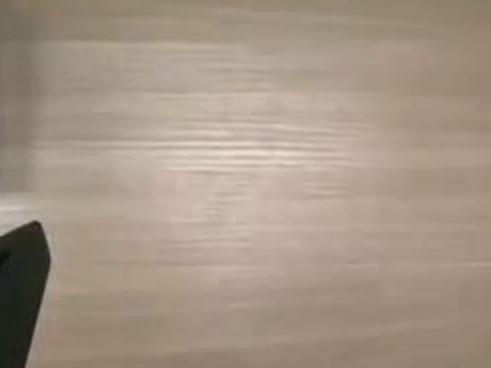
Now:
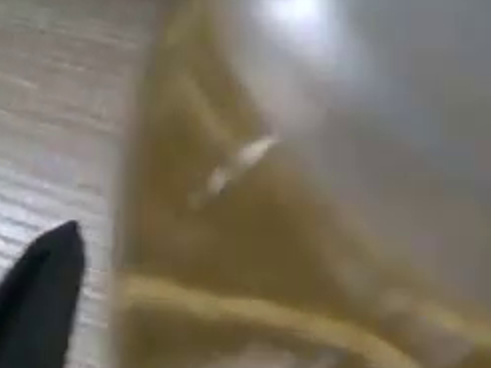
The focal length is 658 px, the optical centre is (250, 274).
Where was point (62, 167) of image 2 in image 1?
[404, 14]
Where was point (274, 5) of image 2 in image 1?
out of view
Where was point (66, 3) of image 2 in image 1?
out of view
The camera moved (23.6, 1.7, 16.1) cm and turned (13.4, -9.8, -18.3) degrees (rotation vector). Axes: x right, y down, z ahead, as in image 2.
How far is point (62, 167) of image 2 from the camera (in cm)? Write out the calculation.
Match in image 1: (404, 14)
Lens distortion: small
With the camera's turn undone = (404, 14) rotated by (-13.4, 9.8, 18.3) degrees = (568, 245)
Parallax in x = 568 - 62 = 506 px
Pixels from centre = 568 - 250 = 318 px
Depth = (focal length * move right - pixels from centre * move ahead) / parallax = (658 * 23.6 - 318 * 16.1) / 506 = (15528.8 - 5119.8) / 506 = 10409 / 506 = 20.6 cm
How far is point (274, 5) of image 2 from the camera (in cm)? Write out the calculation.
Match in image 1: out of view, so can't triangulate
Depth ≈ 21.4 cm
